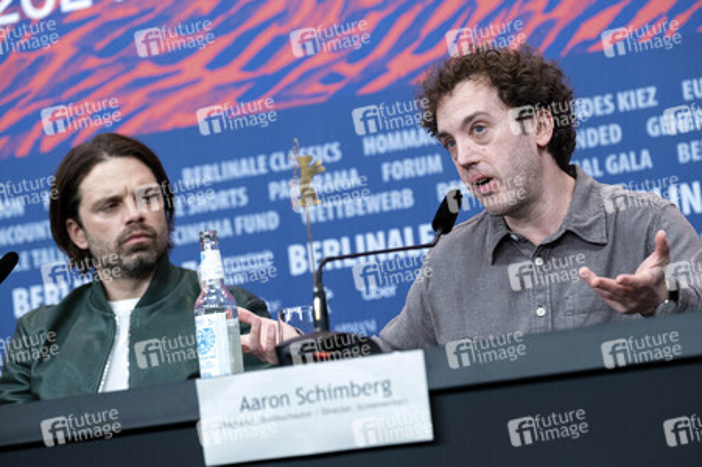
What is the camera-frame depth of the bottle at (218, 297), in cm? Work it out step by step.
Edges: (208, 230), (221, 376)
Real span across the view ≈ 20.7 cm
Span in the image = √((221 - 208)² + (376 - 230)²) = 147 px
Focal length ≈ 2250 px
Depth = focal length × real span / span in the image = 2250 × 20.7 / 147 = 316.8 cm
